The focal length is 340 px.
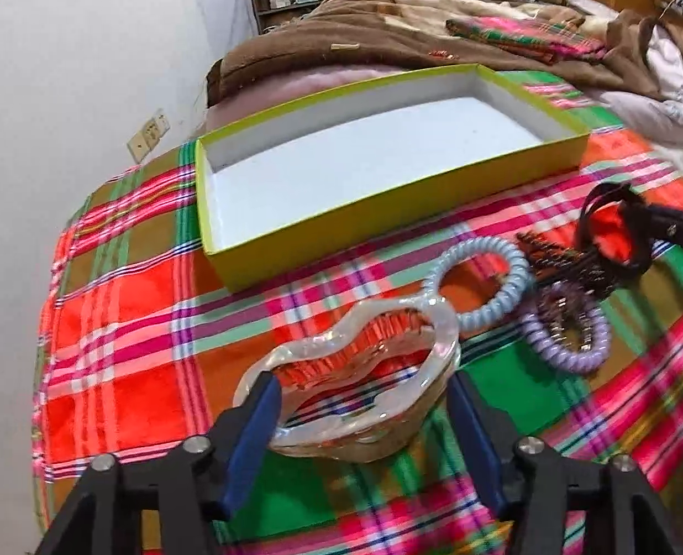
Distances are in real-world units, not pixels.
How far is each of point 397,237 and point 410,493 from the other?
0.132 meters

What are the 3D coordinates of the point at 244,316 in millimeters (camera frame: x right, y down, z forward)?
(-51, 20, 171)

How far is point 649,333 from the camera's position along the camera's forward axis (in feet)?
0.416

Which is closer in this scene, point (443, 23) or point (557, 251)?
point (557, 251)

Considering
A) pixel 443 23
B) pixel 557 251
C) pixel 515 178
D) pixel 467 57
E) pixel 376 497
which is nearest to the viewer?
pixel 376 497

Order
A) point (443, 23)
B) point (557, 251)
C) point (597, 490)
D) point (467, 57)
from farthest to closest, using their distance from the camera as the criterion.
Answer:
1. point (443, 23)
2. point (467, 57)
3. point (557, 251)
4. point (597, 490)

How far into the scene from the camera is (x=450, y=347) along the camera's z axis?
0.114 m

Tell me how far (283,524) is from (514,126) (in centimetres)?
32.4

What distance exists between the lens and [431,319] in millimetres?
121

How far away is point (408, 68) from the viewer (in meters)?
0.416

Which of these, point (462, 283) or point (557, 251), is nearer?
point (557, 251)

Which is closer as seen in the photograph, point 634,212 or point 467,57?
point 634,212

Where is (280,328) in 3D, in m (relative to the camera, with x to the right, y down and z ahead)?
(-0.030, 0.025, 0.165)

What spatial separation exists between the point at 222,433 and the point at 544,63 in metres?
0.729

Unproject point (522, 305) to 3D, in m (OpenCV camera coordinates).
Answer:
(0.084, 0.013, 0.142)

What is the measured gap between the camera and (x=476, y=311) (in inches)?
5.29

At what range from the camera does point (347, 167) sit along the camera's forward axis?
0.237 m

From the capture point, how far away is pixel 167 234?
0.225m

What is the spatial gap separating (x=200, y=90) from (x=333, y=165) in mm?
1430

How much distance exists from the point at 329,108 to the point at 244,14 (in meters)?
2.027

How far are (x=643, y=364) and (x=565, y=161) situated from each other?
0.157m

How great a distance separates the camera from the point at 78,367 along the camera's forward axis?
0.163 metres

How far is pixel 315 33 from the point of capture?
0.448 metres
